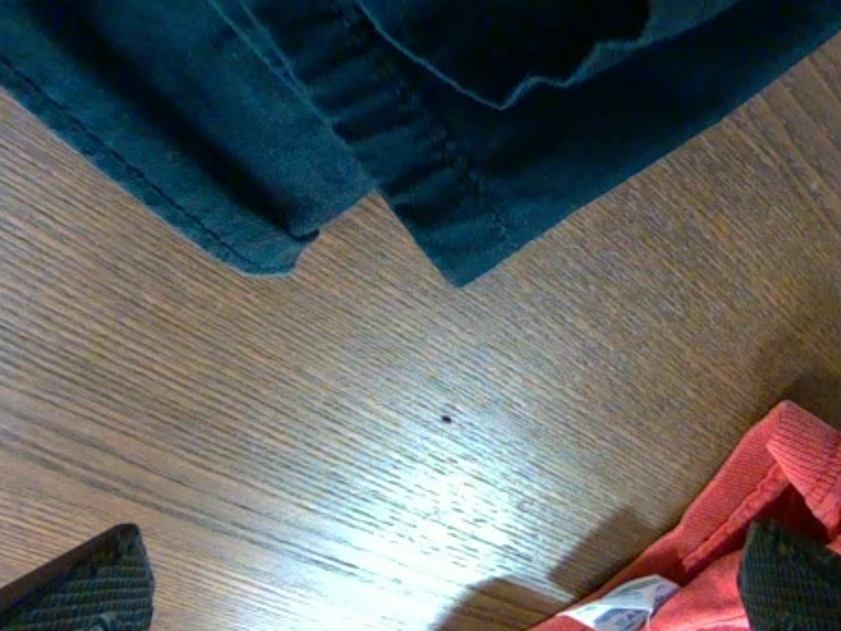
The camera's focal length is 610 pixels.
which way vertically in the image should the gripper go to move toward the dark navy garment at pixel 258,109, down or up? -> up
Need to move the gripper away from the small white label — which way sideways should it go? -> left
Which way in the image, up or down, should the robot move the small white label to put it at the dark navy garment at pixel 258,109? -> up
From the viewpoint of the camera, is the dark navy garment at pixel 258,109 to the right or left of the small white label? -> left
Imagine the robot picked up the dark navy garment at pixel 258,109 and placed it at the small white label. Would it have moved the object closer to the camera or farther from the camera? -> farther
